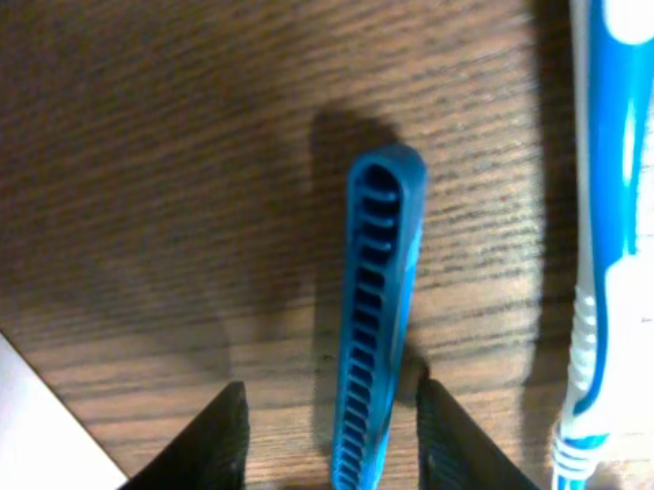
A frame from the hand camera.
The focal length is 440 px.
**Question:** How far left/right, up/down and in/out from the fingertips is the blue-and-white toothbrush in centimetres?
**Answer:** right by 3.6 cm; up by 7.3 cm; back by 1.3 cm

